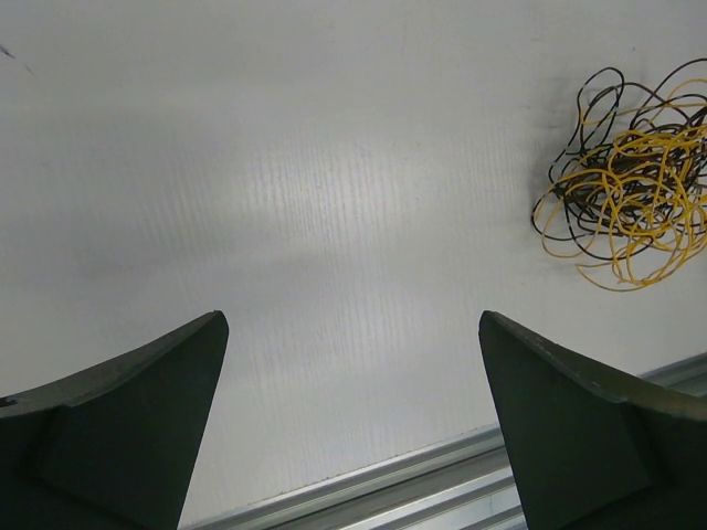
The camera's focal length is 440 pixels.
### Order the surface at (x=244, y=195) and the surface at (x=495, y=140) by distance to the camera: which is closest?
the surface at (x=244, y=195)

### From this vantage point, how far off is the surface at (x=403, y=458)? Report lengths in centimetres. No need to be exact.
31 cm

### Which is the closer of the two, the surface at (x=165, y=479) or the surface at (x=176, y=301)?
the surface at (x=165, y=479)

### Could you estimate how far the surface at (x=484, y=59) is from the camera? Report lengths in centimetres. No need to be exact.
27 cm

### How far is the surface at (x=403, y=458) away from the surface at (x=176, y=301)? Report lengths in centimetres. No need to be exact.
19 cm

